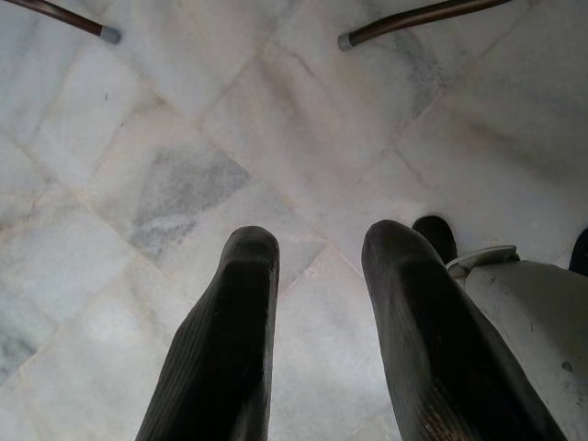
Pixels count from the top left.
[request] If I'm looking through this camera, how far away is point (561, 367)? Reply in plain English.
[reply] 0.149 m.
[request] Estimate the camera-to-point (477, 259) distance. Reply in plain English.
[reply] 0.285 m or so.
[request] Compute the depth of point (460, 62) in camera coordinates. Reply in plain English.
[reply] Close to 0.619 m.
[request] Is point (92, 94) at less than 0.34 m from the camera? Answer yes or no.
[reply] No
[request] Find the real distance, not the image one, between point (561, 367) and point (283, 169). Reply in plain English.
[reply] I'd say 0.555 m.
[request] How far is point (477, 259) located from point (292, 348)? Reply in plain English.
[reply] Just about 0.468 m.
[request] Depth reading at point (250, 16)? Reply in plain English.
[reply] That's 0.665 m.
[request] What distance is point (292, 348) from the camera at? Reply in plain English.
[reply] The depth is 0.679 m.
